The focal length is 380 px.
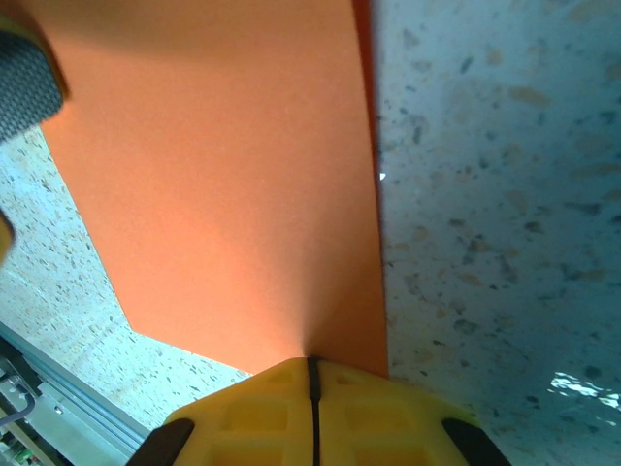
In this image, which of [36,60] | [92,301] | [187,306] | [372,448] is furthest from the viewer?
[92,301]

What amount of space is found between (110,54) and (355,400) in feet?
0.26

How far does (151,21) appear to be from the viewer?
0.202 feet

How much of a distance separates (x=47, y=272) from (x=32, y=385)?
0.916 feet

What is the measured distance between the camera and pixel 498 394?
6.6cm

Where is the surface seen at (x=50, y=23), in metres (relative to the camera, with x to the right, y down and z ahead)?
(-0.052, -0.042, 0.074)

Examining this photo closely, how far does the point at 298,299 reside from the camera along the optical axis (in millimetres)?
80

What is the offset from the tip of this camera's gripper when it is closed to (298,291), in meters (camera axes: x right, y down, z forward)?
(-0.004, -0.023, -0.014)

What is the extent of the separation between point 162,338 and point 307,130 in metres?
0.11

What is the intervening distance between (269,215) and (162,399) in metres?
0.15

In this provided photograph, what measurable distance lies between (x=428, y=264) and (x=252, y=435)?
3.8 centimetres

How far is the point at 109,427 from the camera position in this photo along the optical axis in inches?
11.60

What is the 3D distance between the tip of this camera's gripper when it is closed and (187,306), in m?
0.04

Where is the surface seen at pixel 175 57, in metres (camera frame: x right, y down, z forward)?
(-0.023, -0.030, 0.063)

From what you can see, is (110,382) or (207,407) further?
(110,382)

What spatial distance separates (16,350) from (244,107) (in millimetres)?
402

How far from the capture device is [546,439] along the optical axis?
66 millimetres

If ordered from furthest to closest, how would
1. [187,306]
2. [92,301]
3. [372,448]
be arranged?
[92,301] > [187,306] > [372,448]

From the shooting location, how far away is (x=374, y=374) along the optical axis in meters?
0.08

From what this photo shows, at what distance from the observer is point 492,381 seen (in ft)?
0.21

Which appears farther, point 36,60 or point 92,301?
point 92,301

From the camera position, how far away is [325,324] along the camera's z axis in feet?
0.26

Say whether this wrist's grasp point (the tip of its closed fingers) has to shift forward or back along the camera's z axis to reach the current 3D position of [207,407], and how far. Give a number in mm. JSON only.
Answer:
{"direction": "back", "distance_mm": 27}

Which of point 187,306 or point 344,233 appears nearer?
point 344,233

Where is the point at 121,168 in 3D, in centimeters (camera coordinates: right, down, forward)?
(-4.5, -1.6, 9.0)

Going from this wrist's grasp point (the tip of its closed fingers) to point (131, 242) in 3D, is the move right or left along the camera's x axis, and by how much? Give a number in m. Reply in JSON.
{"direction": "left", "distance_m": 0.053}

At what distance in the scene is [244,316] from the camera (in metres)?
0.10
